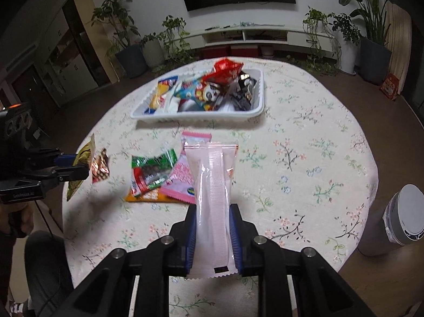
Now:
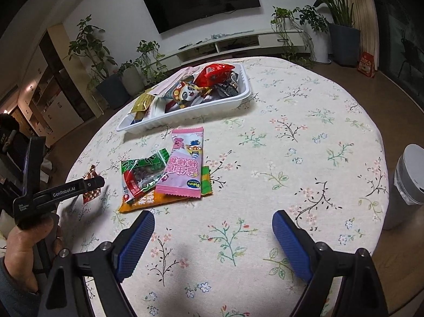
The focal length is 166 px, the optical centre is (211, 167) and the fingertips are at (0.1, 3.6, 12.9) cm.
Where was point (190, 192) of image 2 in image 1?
[189, 198]
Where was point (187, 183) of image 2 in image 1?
[187, 190]
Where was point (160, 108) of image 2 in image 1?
[174, 102]
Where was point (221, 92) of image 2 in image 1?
[235, 103]
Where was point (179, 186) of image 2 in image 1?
[180, 191]
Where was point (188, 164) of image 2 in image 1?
[191, 173]
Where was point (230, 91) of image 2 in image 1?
[243, 103]
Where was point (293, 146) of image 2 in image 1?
[287, 174]
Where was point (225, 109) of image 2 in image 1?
[235, 120]
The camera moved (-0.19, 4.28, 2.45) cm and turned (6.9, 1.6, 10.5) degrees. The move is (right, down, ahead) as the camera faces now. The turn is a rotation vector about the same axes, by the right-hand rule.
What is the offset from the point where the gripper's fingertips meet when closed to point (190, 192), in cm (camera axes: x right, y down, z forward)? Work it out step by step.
Same point in image 1: (189, 198)
Lens distortion: small
Without the rotation = (189, 198) rotated by (-6.9, -1.6, -10.5) degrees = (192, 223)
Shift in y = 223 - 192 = 31 px
Pixels from centre = 223 - 167 = 56 px
Depth = (focal length · move down - pixels from centre · move ahead) / shift = (166 · 4.28 - 56 · 2.45) / 31 = (710.48 - 137.2) / 31 = 573.28 / 31 = 18.5 cm
Right of the camera = (x - centre x) · depth / focal length = (190 - 211) · 18.5 / 166 = -2.3 cm
Down from the camera = (y - centre y) · depth / focal length = (192 - 167) · 18.5 / 166 = 2.8 cm
Offset = (right, down, depth) - fingertips = (-2.3, 2.8, 18.5) - (0.1, 3.6, 12.9) = (-2.4, -0.8, 5.6) cm
Between the fingers? no
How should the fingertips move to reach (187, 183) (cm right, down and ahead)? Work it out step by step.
Same point in image 1: (187, 190)
Lens distortion: small
Without the rotation = (187, 190) rotated by (-6.9, -1.6, -10.5) degrees = (188, 215)
Shift in y = 215 - 183 = 32 px
Pixels from centre = 215 - 167 = 48 px
Depth = (focal length · move down - pixels from centre · move ahead) / shift = (166 · 4.28 - 48 · 2.45) / 32 = (710.48 - 117.6) / 32 = 592.88 / 32 = 18.5 cm
Right of the camera = (x - centre x) · depth / focal length = (187 - 211) · 18.5 / 166 = -2.7 cm
Down from the camera = (y - centre y) · depth / focal length = (183 - 167) · 18.5 / 166 = 1.8 cm
Offset = (right, down, depth) - fingertips = (-2.7, 1.8, 18.5) - (0.1, 3.6, 12.9) = (-2.8, -1.8, 5.6) cm
Between the fingers? no
